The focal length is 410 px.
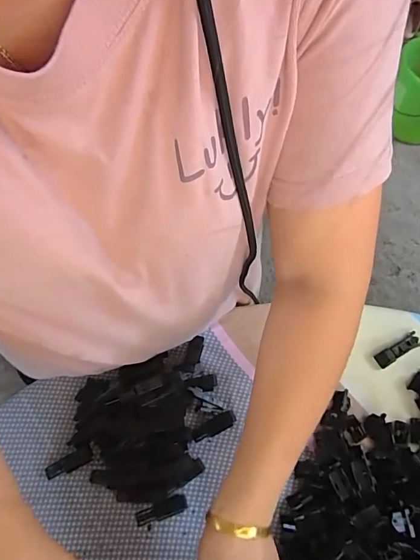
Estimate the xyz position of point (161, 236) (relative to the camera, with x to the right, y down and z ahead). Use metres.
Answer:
(-0.028, -0.025, 0.239)

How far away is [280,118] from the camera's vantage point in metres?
0.227

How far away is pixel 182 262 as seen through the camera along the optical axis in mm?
264

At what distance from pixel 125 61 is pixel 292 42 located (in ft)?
0.254

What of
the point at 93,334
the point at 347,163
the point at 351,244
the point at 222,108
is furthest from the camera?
the point at 93,334

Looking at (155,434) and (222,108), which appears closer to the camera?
(222,108)

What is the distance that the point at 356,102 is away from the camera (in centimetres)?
22.2

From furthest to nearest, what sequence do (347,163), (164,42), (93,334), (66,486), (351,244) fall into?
(66,486) → (93,334) → (351,244) → (347,163) → (164,42)

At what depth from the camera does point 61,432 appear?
45.3 cm

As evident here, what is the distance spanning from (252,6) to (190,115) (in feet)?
0.167

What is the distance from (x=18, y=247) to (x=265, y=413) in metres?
0.211

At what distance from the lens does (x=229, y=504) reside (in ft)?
1.055

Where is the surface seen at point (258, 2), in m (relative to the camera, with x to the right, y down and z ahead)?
(0.021, -0.118, 0.176)

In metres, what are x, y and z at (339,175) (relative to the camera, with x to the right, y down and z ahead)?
(0.075, -0.060, 0.235)

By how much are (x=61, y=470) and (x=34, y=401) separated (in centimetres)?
8.5

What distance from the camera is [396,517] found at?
1.297 ft

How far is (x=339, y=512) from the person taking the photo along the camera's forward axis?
39.6cm

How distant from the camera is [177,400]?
454mm

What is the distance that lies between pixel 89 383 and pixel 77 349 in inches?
5.25

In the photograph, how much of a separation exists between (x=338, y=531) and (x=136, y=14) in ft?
1.443

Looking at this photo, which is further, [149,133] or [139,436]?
[139,436]

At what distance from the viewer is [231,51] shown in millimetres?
182

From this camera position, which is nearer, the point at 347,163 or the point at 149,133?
the point at 149,133
